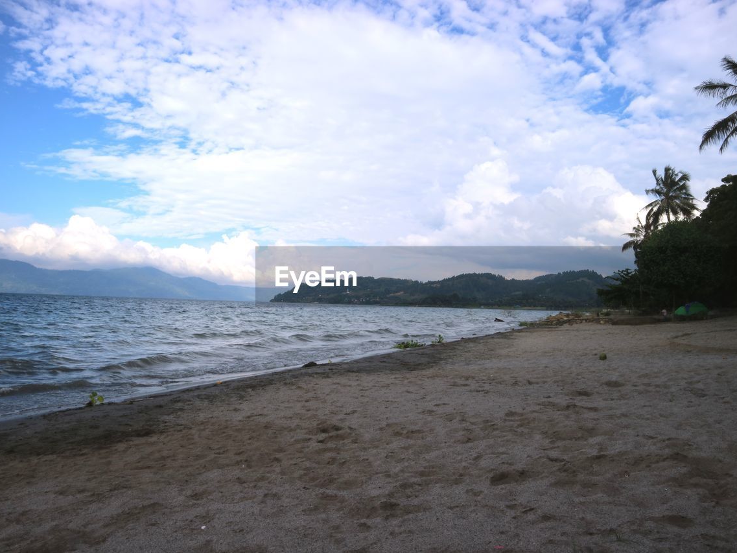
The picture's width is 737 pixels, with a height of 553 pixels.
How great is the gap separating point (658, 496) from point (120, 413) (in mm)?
7095

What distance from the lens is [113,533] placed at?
10.8 feet

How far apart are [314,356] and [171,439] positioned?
10.8 m

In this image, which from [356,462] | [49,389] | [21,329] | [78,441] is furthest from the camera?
[21,329]

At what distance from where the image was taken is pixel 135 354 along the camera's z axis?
15501 mm

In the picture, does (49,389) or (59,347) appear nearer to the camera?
(49,389)

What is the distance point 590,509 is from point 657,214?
48.0 m

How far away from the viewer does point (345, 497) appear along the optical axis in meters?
3.71

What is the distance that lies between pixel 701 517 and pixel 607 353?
9948 millimetres

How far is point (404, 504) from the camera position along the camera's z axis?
139 inches

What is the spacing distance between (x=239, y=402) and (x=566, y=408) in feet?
16.7

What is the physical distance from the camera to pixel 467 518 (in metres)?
3.21

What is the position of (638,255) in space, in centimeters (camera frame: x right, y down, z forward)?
(1700, -130, 2941)

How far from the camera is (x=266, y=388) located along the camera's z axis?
30.5 feet

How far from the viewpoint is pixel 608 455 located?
164 inches

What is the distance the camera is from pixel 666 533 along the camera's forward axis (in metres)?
2.85

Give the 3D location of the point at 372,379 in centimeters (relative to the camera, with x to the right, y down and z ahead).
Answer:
(9, 215, 987)

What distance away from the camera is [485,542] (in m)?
2.90

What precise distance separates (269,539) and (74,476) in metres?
2.60

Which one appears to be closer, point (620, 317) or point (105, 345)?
point (105, 345)

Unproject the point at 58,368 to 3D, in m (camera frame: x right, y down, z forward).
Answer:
(-7.88, 2.35, 12.27)

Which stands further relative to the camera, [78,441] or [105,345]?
[105,345]

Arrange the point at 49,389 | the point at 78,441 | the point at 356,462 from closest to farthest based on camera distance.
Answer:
the point at 356,462 → the point at 78,441 → the point at 49,389
